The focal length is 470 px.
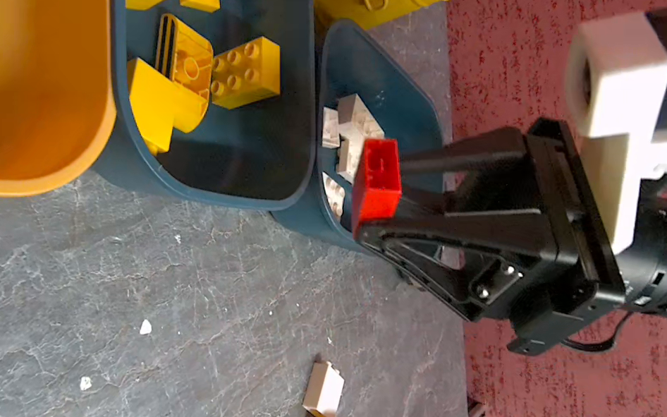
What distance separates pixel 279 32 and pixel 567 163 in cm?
20.2

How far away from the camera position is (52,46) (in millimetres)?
214

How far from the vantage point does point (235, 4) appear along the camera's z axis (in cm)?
36.7

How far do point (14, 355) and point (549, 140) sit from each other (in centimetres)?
28.9

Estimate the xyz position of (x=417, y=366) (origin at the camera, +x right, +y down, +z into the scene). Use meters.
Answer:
(0.099, 0.189, 0.629)

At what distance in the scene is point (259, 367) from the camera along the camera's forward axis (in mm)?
369

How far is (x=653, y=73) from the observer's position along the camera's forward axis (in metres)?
0.18

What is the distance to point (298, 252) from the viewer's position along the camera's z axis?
16.80 inches

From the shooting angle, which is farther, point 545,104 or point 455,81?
point 455,81

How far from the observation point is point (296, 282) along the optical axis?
42.1 cm

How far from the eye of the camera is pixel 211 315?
327 millimetres

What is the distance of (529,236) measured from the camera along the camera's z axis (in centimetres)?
23.3

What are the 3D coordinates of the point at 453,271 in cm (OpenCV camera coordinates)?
(5.9, 3.1, 26.5)

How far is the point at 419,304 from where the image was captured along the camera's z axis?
0.65 meters

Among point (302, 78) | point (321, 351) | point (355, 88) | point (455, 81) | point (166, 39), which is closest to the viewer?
point (166, 39)

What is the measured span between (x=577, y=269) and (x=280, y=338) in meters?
0.23

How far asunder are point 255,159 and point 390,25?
1.144 feet

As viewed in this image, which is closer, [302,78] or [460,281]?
[460,281]

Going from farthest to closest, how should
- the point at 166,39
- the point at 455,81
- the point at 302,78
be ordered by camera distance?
the point at 455,81 > the point at 302,78 > the point at 166,39

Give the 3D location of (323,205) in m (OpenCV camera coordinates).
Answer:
(-0.010, -0.001, 0.343)

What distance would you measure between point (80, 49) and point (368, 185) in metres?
0.15

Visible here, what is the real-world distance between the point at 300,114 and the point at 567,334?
19.9 centimetres

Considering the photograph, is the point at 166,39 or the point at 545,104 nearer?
the point at 166,39
